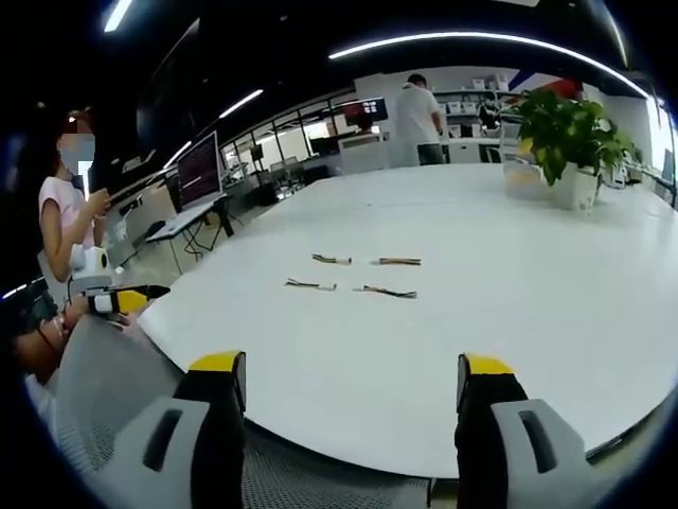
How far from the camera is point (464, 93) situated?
3672 mm

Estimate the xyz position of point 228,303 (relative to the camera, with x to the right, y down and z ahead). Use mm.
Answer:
(-217, 82, 363)

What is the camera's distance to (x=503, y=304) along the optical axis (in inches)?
8.65

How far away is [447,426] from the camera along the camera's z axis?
131mm

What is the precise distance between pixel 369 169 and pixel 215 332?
1.159 metres

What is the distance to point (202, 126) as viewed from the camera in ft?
12.969

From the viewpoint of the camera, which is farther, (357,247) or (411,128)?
(411,128)

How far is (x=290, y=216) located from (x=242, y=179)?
17.065ft

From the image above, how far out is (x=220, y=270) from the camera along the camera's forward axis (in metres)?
0.501

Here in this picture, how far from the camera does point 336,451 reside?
0.443 ft

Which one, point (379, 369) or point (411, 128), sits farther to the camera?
point (411, 128)

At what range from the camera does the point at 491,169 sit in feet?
2.586

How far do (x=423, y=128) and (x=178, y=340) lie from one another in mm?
2708

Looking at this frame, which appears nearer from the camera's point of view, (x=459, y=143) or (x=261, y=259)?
(x=261, y=259)

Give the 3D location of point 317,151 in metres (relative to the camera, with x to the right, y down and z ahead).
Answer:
(-0.719, -2.619, 4.980)

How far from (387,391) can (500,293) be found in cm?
18.8

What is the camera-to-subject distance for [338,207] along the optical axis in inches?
27.25
